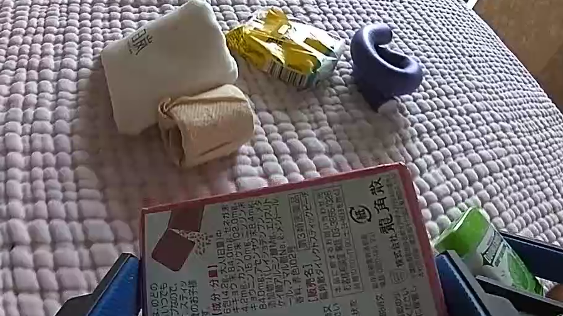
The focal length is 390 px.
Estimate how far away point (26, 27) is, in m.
0.225
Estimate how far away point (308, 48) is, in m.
0.253
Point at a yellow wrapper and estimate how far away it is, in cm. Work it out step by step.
Position in the image: (296, 52)
Edge pixels: (241, 25), (332, 71)
Size in the image = sqrt((332 - 241)**2 + (71 - 25)**2) = 102 px
Real size ~ 7.0 cm
Distance from the camera = focal length * real size / size in the image = 390 * 7.0 / 102 = 26.8 cm
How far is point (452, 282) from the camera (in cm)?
9.7
